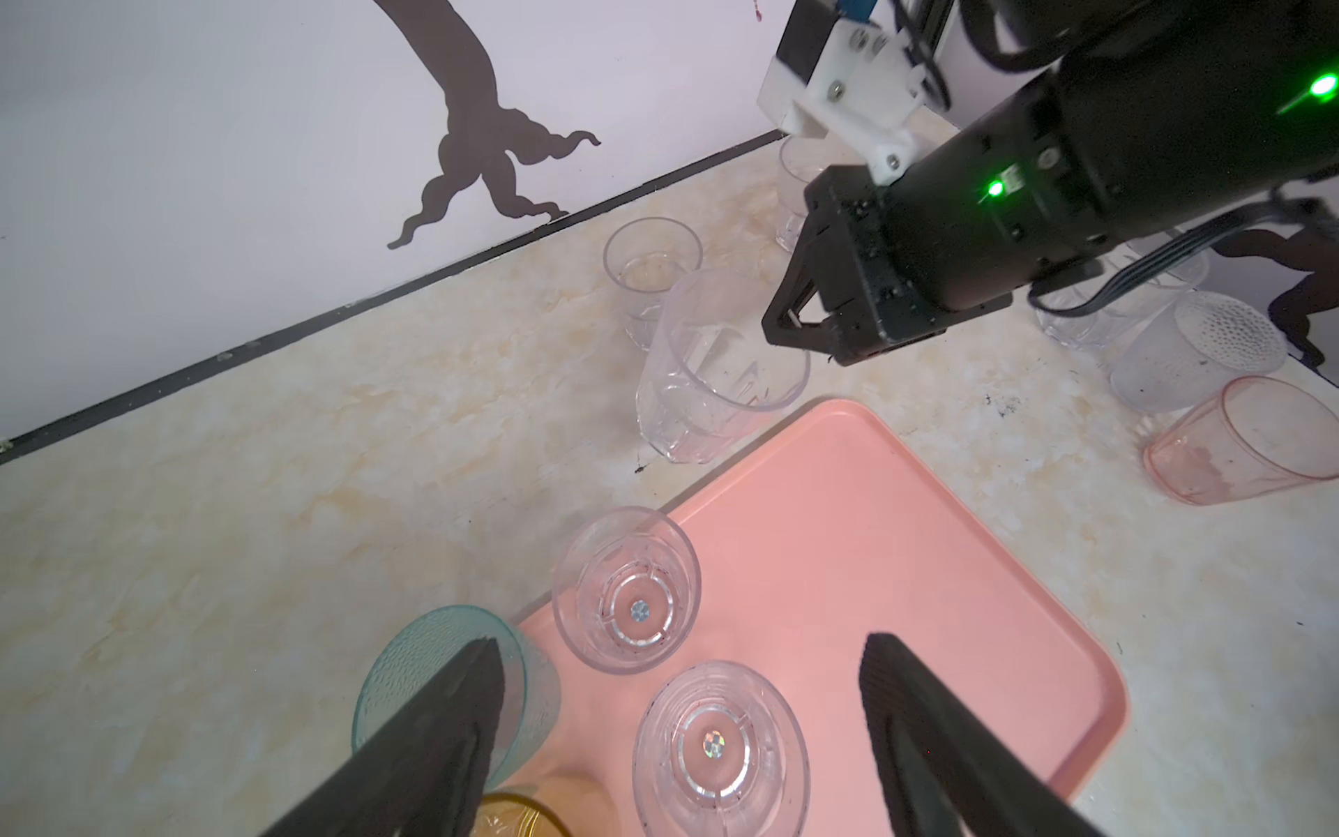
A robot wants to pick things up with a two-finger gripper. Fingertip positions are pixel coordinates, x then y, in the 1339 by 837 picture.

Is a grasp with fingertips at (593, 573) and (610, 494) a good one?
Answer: Yes

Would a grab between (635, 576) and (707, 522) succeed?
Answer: Yes

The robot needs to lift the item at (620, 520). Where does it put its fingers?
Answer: [[627, 492], [641, 575]]

